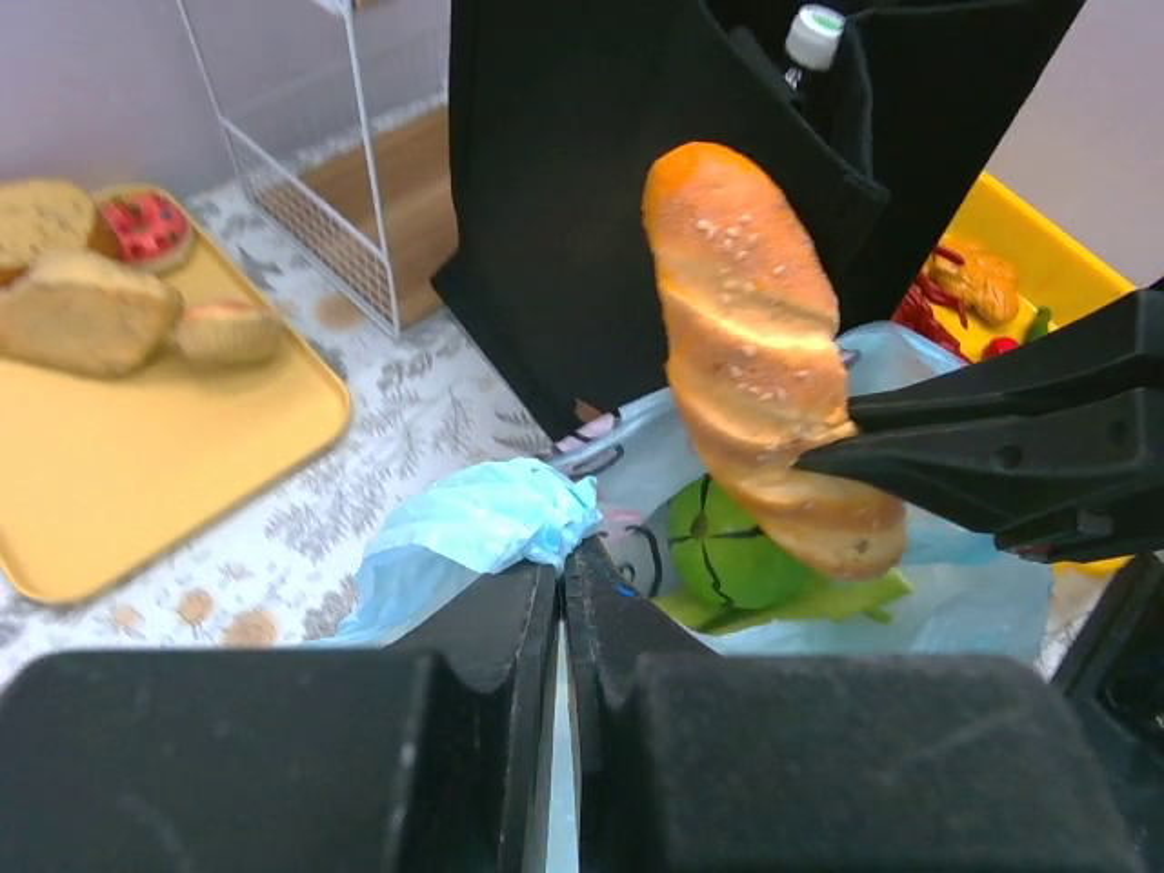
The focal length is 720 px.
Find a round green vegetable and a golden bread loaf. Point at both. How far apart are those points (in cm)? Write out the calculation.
Round green vegetable: at (730, 564), depth ≈ 35.2 cm
Golden bread loaf: at (757, 381), depth ≈ 25.4 cm
Difference across the image ≈ 8.3 cm
Depth difference = 35.2 - 25.4 = 9.8 cm
Total distance = √(difference across the image² + depth difference²) = √(8.3² + 9.8²) = 12.8 cm
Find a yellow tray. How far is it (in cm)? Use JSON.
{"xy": [115, 468], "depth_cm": 45.0}
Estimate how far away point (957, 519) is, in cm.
26.4
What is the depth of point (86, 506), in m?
0.435
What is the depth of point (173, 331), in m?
0.460
